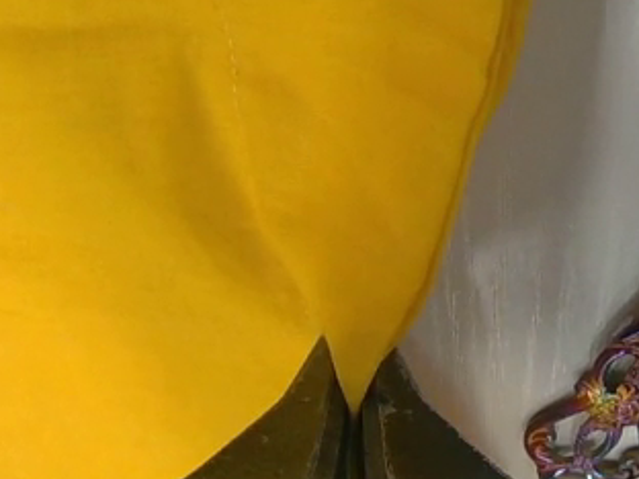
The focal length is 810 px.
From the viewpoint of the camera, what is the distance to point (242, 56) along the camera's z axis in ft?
0.395

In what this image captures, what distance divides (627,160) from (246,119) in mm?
58

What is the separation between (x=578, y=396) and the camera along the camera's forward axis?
0.149 m

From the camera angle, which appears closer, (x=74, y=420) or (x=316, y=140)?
(x=316, y=140)

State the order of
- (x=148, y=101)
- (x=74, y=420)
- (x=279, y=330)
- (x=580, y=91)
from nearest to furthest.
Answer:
(x=580, y=91), (x=148, y=101), (x=279, y=330), (x=74, y=420)

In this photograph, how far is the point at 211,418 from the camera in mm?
185

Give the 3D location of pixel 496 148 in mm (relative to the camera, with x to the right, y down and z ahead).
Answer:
(26, -14, 118)

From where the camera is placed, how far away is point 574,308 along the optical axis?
0.135 m

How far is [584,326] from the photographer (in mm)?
137

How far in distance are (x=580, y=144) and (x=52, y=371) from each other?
136mm

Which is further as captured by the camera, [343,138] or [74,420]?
[74,420]

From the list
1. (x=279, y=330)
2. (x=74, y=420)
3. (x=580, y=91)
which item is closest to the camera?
(x=580, y=91)

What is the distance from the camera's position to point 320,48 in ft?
0.373

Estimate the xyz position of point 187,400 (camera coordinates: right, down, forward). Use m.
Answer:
(-0.029, 0.036, 0.183)

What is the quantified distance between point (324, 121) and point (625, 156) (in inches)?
1.75

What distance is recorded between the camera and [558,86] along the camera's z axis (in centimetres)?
10.8

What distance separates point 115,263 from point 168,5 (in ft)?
0.194

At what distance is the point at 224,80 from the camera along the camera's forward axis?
124mm

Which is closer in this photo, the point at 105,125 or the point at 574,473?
the point at 105,125

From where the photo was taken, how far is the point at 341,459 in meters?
0.090

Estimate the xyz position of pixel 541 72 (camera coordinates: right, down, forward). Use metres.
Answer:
(0.030, -0.023, 0.108)

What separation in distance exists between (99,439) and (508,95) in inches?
5.72
